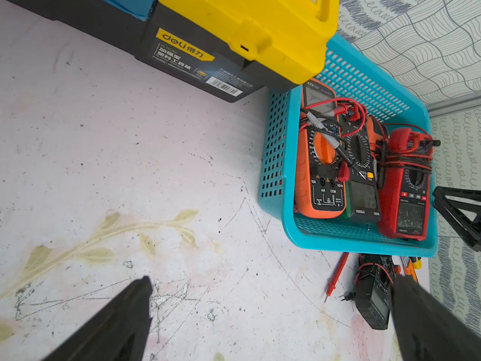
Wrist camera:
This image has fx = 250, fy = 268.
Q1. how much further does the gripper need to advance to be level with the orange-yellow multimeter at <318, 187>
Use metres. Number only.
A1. 0.189

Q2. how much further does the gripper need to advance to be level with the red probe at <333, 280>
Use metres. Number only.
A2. 0.213

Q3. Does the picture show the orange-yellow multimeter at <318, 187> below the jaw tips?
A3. no

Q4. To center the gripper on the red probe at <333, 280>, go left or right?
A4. right

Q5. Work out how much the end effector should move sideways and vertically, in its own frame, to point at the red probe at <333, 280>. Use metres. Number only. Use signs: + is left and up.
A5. [-0.099, -0.273]

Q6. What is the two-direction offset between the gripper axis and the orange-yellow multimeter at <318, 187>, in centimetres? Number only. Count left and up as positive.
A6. [-5.5, -8.7]

